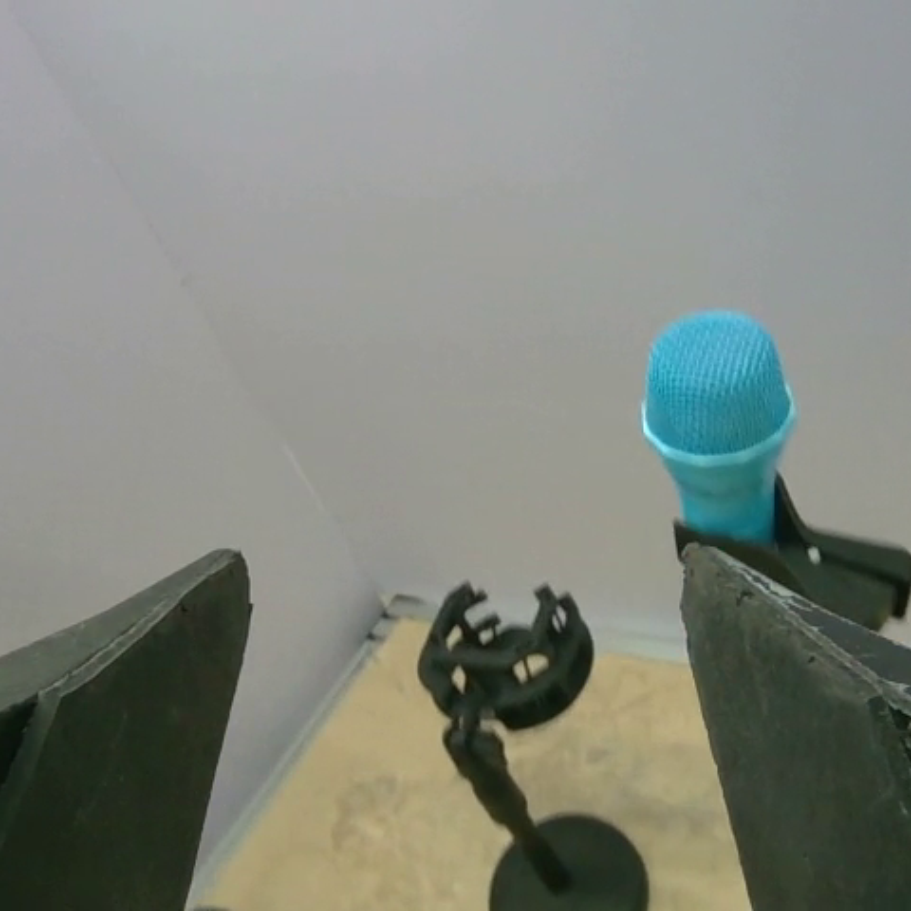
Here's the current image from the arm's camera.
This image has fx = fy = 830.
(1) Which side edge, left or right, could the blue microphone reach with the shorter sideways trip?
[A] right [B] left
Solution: [A]
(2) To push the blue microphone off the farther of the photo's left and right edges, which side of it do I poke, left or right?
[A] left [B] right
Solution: [B]
